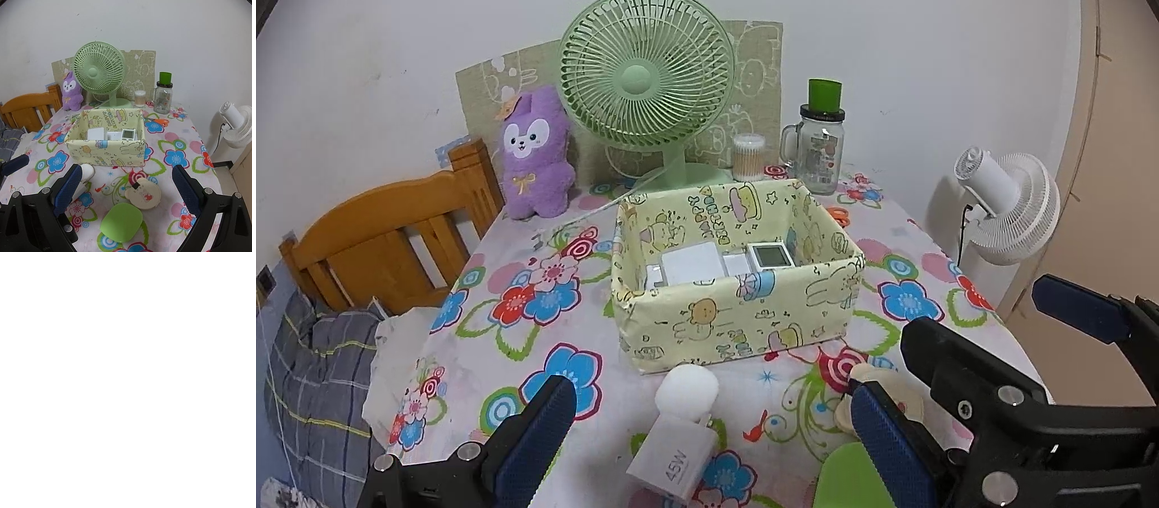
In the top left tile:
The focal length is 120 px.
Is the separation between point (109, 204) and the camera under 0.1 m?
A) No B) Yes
A)
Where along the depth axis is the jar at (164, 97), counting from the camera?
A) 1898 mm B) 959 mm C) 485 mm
C)
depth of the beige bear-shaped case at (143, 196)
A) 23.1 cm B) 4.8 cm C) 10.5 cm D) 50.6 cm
A)
